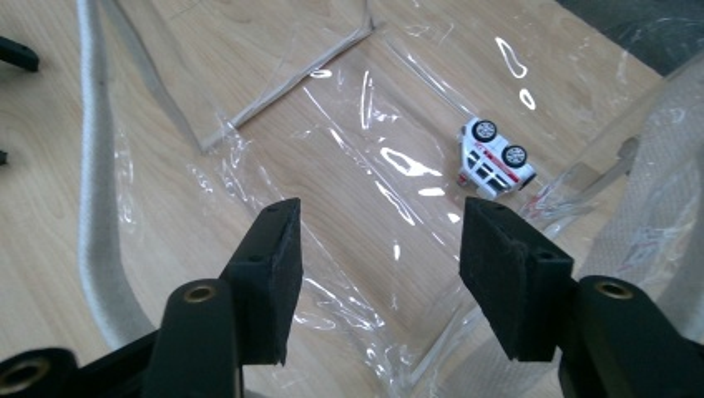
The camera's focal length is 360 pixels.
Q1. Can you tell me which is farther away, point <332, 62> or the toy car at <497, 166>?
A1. point <332, 62>

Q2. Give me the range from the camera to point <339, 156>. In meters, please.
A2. 0.296 meters

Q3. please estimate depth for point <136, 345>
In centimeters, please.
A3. 6.2 centimeters

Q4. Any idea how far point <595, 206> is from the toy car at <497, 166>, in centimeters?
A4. 9.6 centimeters

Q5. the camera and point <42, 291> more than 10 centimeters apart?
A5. yes

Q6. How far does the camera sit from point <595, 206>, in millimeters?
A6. 283 millimeters

